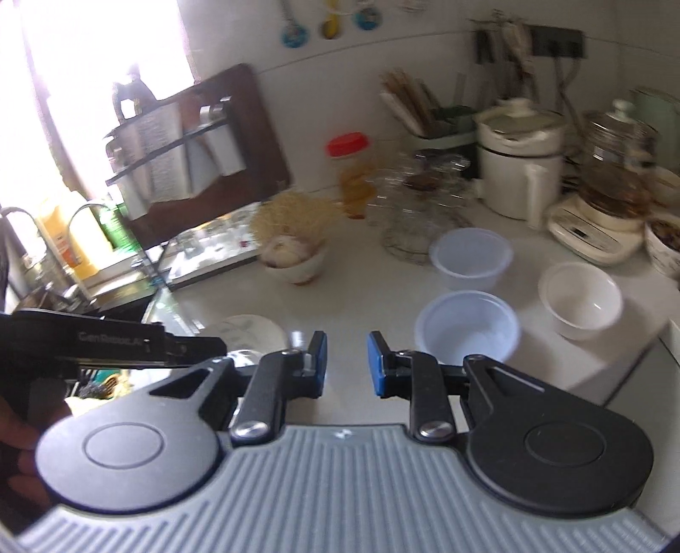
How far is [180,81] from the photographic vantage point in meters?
0.56

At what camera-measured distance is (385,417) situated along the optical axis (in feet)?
1.05

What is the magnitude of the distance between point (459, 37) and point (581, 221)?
1.582 ft

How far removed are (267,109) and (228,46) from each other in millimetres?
177

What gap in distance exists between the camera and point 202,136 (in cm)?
49.5

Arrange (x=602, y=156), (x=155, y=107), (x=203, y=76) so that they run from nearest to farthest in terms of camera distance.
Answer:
(x=602, y=156) < (x=155, y=107) < (x=203, y=76)

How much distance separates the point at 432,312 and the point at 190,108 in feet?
1.75

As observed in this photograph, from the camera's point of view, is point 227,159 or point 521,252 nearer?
point 521,252

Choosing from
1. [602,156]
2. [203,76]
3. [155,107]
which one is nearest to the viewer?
[602,156]

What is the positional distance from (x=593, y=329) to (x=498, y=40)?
605 mm

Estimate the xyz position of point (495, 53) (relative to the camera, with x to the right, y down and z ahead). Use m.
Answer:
(0.337, -0.463, 0.520)

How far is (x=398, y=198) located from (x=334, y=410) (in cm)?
32.1

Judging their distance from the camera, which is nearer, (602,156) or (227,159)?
(602,156)

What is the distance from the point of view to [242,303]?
0.54 metres

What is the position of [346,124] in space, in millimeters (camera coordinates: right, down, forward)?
(7, -304, 646)

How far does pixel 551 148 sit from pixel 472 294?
308 mm

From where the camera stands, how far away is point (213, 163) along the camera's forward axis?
533 millimetres

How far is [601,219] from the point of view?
0.39 meters

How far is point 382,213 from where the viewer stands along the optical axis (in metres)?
0.50

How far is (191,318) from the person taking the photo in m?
0.55

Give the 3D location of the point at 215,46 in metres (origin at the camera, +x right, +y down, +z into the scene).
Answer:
(-0.271, -0.459, 0.508)

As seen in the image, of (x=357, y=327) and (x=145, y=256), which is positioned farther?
(x=145, y=256)

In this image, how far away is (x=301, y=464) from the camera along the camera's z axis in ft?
0.15
